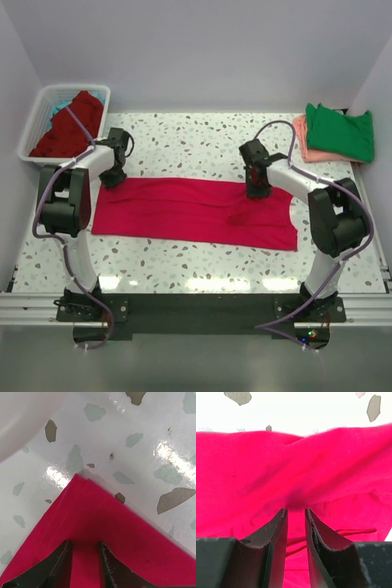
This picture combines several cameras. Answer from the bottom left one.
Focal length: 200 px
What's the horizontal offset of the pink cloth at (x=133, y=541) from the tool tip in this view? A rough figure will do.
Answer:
right 4 cm
